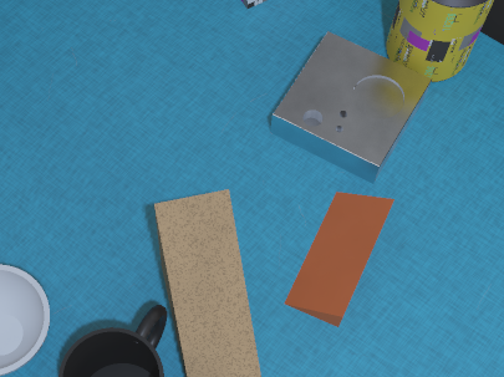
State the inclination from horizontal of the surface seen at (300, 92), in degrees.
0
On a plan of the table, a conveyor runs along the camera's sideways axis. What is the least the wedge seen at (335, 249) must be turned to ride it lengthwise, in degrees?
66
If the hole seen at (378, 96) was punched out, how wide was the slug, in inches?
2
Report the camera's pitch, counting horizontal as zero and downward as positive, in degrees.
62
